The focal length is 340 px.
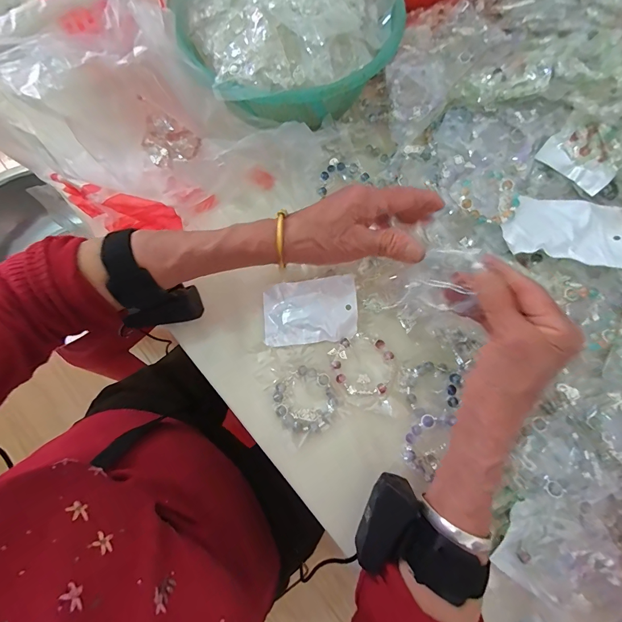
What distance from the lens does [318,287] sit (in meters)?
0.347

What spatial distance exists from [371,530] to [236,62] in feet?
1.368

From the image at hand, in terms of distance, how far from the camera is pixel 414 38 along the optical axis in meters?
0.403

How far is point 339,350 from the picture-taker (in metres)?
0.341

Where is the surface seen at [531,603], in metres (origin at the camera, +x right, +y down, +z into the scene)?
(0.182, 0.241, 0.277)

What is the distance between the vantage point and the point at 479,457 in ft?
0.782

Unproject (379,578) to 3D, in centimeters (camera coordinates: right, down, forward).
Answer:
(5.4, 21.0, 26.3)

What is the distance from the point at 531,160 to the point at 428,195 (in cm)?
17.2

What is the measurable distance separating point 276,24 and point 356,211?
20.0 cm

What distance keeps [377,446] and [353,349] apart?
94 mm

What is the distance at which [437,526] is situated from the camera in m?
0.253

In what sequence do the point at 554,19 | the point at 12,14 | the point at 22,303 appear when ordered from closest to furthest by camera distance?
the point at 22,303, the point at 12,14, the point at 554,19

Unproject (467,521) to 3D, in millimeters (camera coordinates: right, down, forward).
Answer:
(112, 150, 239)

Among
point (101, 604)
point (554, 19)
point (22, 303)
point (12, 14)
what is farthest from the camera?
point (554, 19)

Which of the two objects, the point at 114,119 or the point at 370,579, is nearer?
the point at 370,579

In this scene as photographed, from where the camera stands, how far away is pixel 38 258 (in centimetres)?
24.9

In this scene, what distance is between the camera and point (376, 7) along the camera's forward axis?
0.346m

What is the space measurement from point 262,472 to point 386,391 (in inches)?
12.74

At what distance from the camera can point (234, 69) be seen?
11.87 inches

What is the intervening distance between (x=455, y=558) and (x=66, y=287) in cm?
35.6

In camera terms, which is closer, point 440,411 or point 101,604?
point 101,604

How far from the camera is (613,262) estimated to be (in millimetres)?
322

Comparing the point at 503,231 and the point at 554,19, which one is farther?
the point at 554,19
